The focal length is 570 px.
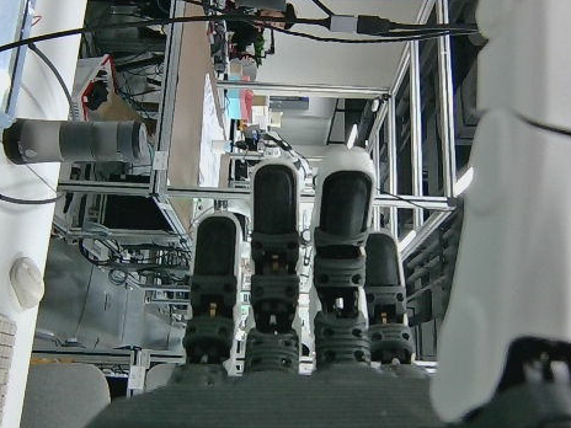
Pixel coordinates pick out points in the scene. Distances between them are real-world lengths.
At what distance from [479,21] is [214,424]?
0.13 m

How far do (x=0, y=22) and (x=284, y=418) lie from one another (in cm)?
81.8

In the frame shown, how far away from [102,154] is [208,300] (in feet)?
2.69

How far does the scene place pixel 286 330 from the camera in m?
0.21

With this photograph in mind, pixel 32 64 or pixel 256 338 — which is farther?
pixel 32 64

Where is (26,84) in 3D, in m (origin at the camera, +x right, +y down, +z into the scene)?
(-0.455, -0.228, 0.994)

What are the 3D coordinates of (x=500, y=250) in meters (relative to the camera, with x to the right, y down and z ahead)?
(0.052, 0.009, 0.140)

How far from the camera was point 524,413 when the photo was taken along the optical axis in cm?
12.7

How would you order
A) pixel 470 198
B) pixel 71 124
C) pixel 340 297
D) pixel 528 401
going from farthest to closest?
pixel 71 124 > pixel 340 297 > pixel 470 198 > pixel 528 401

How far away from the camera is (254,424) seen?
0.482 feet

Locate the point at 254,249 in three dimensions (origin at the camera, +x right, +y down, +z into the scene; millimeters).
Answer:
(-12, 13, 211)

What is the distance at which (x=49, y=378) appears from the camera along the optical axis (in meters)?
1.14

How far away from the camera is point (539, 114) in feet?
0.46

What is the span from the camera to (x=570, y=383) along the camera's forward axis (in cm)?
13.3

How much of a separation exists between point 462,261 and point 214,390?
0.08 meters

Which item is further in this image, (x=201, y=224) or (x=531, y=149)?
(x=201, y=224)

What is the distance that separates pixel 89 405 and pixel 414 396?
44.30 inches

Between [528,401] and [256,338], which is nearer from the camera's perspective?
[528,401]

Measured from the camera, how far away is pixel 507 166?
0.466 feet

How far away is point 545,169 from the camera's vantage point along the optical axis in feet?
0.45

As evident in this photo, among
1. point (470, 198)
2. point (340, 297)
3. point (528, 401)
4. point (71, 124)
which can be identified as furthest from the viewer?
point (71, 124)

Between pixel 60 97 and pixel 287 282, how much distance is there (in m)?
1.09

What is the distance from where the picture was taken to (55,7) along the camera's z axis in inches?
42.83
